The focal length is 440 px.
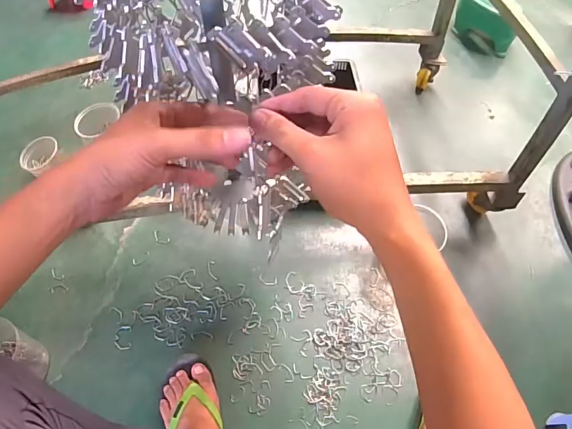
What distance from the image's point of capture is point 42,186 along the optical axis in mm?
261

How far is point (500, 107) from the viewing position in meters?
1.125

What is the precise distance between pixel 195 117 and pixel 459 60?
3.684ft

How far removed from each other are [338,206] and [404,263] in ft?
0.189

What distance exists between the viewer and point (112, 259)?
84.2cm

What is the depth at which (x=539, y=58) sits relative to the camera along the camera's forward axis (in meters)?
0.628

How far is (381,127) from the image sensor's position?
29.1 cm

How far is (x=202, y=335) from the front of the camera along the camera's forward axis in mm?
763

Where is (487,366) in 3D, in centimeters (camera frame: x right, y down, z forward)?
(13.9, 9.7, 25.9)

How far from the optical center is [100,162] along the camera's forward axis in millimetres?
277

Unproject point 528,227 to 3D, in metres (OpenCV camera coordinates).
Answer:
(0.584, 0.008, 0.929)

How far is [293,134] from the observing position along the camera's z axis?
29.9 cm

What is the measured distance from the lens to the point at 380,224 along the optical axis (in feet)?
0.921

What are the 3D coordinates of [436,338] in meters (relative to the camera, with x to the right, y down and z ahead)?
(0.104, 0.080, 0.273)

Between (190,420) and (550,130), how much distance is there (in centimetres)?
78.4

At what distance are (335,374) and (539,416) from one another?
438mm
